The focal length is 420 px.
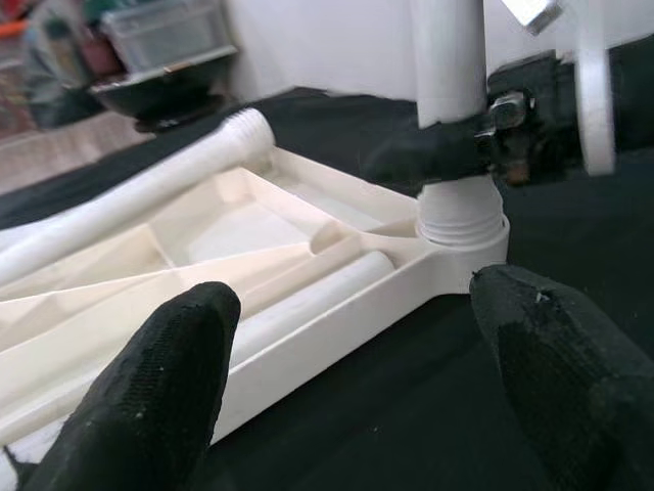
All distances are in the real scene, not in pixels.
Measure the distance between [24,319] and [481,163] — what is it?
314mm

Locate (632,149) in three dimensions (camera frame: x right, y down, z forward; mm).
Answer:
(133, -42, 181)

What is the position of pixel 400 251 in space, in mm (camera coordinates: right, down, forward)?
(45, 4, 266)

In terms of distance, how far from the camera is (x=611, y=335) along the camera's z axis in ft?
0.211

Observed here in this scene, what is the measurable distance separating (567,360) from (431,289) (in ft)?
0.648

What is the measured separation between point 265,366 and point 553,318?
6.62 inches

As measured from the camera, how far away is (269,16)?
33.66 inches

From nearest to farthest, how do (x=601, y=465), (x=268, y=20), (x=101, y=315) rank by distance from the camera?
1. (x=601, y=465)
2. (x=101, y=315)
3. (x=268, y=20)

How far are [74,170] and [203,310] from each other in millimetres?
772

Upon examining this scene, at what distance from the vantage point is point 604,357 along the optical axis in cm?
6.1

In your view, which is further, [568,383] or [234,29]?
[234,29]

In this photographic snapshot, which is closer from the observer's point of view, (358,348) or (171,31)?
(358,348)

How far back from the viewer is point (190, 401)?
2.78 inches

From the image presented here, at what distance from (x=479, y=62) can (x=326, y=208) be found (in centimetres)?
22.1

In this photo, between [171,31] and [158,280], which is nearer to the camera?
[158,280]

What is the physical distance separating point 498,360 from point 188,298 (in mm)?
66

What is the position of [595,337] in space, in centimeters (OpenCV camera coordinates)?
(4.1, 1.5, 6.4)

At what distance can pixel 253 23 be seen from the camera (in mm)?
909

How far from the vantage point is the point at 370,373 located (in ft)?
0.759

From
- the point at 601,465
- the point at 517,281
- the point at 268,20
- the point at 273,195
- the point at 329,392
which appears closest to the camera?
the point at 601,465

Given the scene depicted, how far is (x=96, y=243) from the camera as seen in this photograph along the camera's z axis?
1.236 feet

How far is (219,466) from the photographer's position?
0.207 m

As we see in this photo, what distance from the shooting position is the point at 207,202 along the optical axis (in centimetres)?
43.3
